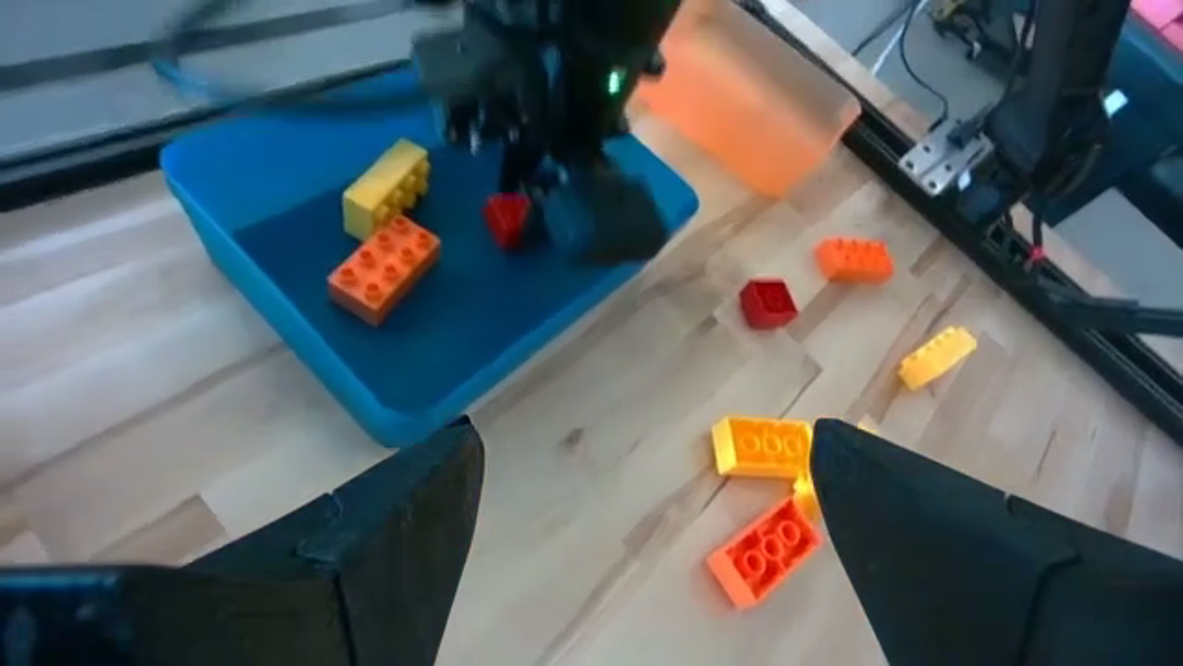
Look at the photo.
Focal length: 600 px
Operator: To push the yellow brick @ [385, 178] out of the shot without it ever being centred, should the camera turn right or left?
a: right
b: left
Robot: a: right
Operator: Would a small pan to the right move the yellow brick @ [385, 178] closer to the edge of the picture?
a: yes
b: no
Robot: a: yes
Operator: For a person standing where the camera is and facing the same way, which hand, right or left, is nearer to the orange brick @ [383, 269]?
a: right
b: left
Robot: b: left
